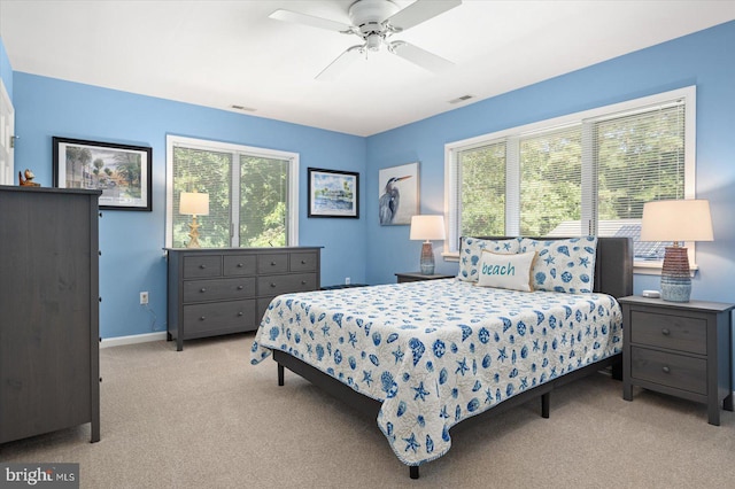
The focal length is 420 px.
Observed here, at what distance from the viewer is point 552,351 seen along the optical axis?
7.84 feet

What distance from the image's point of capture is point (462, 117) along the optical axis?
462 centimetres

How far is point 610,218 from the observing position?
11.3 ft

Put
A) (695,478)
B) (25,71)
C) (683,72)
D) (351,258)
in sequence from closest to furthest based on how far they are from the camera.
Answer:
1. (695,478)
2. (683,72)
3. (25,71)
4. (351,258)

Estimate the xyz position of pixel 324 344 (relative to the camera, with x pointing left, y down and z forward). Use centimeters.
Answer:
(24, 57, 236)

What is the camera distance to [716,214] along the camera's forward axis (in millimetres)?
2801

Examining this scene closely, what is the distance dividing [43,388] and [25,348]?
0.21 metres

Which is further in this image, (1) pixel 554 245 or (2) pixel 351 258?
(2) pixel 351 258

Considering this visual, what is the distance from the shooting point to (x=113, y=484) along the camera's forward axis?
68.8 inches

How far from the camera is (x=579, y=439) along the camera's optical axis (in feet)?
7.11

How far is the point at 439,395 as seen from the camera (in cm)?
174

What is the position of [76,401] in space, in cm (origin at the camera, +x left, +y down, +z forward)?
(145, 78, 207)

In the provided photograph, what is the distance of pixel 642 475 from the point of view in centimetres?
182

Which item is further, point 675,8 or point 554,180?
point 554,180

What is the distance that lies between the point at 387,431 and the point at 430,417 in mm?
199

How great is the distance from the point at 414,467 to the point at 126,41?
336cm

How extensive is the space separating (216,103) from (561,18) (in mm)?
3392

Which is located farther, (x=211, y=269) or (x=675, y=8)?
(x=211, y=269)

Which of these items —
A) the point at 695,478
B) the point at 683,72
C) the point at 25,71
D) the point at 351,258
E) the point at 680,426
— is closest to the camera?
the point at 695,478

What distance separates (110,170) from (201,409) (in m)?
2.68

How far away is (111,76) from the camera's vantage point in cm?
368

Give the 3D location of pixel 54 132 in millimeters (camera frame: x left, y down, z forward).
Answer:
(2808, -1005, 3732)

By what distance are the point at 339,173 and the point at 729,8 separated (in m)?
4.10
